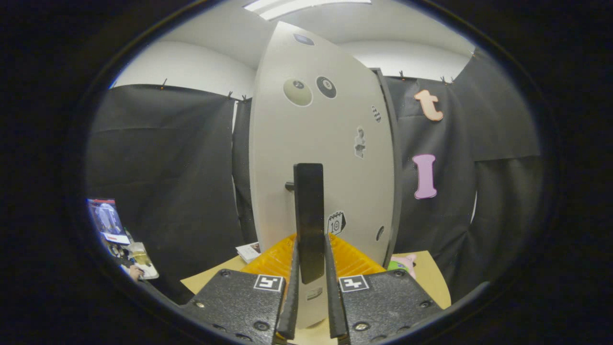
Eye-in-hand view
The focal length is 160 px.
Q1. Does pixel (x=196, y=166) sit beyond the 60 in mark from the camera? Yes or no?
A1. No.

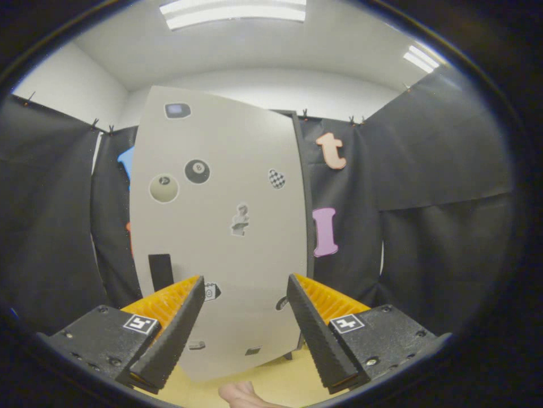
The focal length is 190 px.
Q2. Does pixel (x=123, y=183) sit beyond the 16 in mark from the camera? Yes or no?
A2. Yes.

